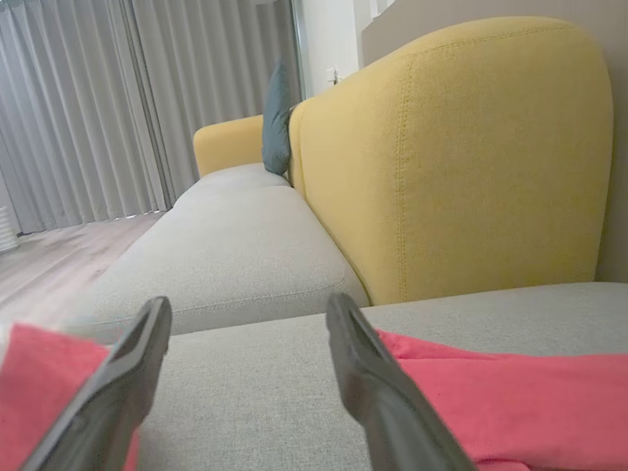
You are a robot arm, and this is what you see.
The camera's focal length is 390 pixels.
Is the surface at (x=27, y=195) located more distant from the camera compared to the surface at (x=409, y=341)? Answer: yes
From the camera, how far is the surface at (x=294, y=122) (metres)? Answer: 1.73 m
distance from camera to the surface at (x=498, y=198) (metres)? Answer: 0.56 m
Figure out whether the surface at (x=221, y=67) or the surface at (x=188, y=406) is nearer the camera. Answer: the surface at (x=188, y=406)
